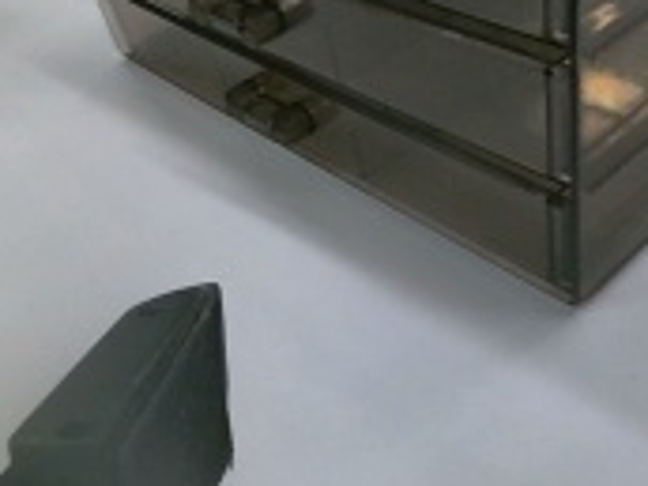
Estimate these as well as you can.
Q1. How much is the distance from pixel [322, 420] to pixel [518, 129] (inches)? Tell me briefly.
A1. Around 3.2 in.

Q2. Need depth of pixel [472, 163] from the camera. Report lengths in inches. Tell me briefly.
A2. Looks like 7.9 in.

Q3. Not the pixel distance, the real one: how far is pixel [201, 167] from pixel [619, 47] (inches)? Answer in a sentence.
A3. My estimate is 6.2 in.

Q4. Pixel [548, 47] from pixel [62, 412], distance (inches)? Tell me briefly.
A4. roughly 4.8 in

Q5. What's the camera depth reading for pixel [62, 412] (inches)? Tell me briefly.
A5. 2.9 in, roughly.

